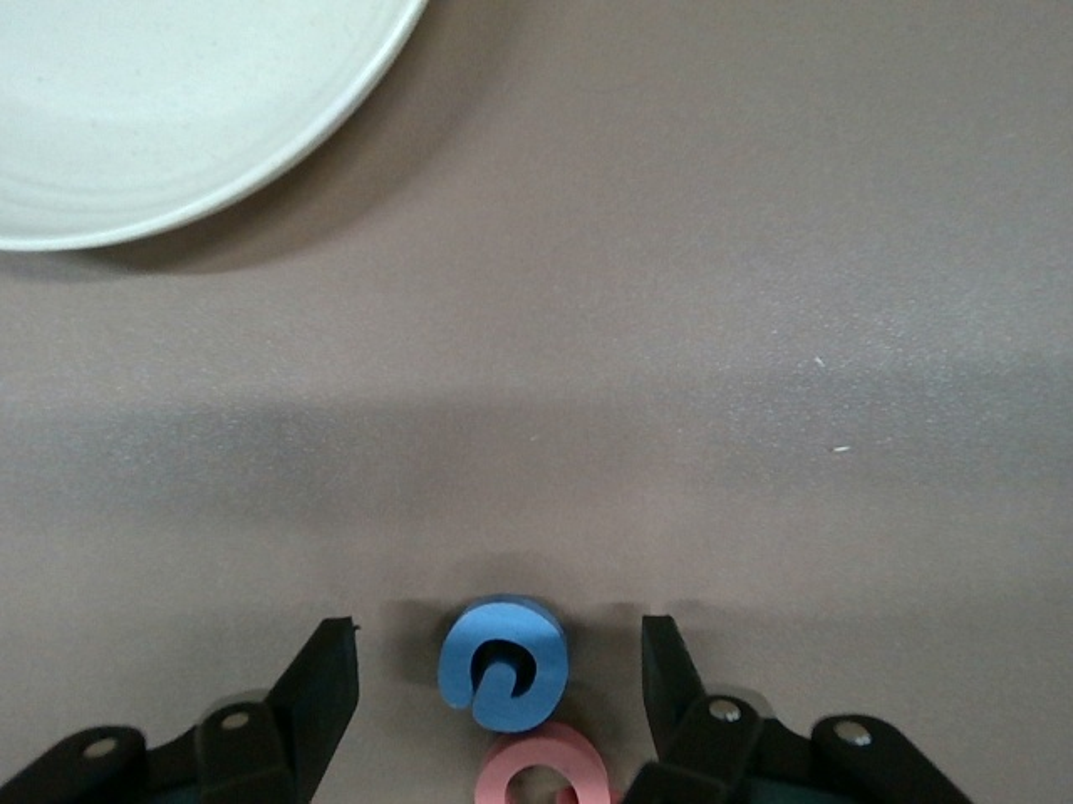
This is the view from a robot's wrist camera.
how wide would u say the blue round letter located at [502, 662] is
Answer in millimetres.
About 31 millimetres
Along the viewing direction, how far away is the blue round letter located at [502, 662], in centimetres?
About 15.9 centimetres
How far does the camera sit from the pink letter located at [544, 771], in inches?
About 6.4 inches
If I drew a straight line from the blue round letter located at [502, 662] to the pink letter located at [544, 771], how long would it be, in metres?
About 0.032 metres
